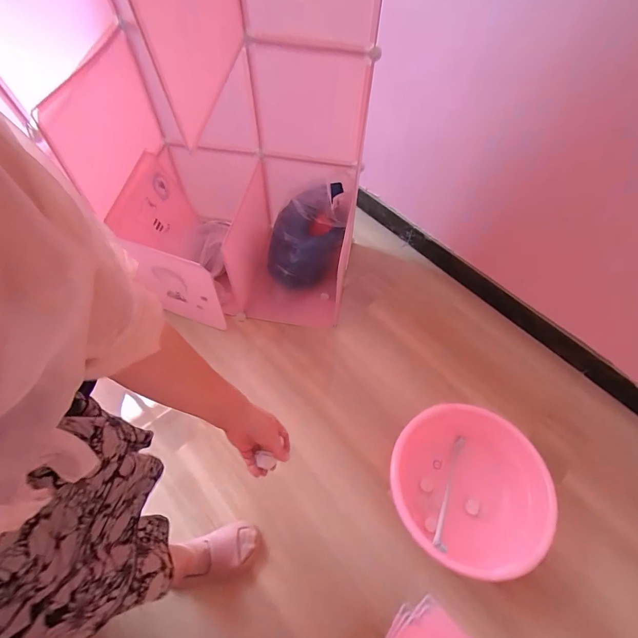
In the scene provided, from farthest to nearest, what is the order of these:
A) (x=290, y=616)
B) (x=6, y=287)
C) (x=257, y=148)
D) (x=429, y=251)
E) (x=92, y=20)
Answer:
1. (x=429, y=251)
2. (x=257, y=148)
3. (x=92, y=20)
4. (x=290, y=616)
5. (x=6, y=287)

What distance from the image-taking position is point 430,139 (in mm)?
1108

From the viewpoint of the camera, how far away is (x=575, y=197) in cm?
108.6

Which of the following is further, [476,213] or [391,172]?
[391,172]

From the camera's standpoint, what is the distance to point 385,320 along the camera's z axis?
1.414 m

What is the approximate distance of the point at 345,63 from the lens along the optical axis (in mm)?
972

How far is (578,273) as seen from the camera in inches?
53.32

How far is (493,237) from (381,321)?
0.495m

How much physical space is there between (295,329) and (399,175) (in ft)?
2.237

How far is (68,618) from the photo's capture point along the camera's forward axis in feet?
1.458

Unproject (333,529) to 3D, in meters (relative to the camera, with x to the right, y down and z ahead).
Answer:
(0.039, 0.563, 0.980)

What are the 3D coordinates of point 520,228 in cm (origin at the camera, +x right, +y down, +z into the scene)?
(68.0, -30.6, 123.8)

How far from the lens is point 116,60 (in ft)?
3.828

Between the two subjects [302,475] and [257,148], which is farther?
[257,148]

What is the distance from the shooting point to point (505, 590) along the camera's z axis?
2.980 feet

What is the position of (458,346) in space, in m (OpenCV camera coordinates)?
(0.512, 0.102, 1.344)

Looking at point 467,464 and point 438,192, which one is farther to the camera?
point 438,192

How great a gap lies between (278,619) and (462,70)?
1.325 meters

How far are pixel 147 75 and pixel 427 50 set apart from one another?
0.885 metres

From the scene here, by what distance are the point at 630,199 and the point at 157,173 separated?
5.079ft

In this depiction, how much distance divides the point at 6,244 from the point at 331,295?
3.813ft

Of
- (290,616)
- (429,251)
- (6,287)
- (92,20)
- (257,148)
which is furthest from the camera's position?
(429,251)

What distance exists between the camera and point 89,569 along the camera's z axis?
1.533ft
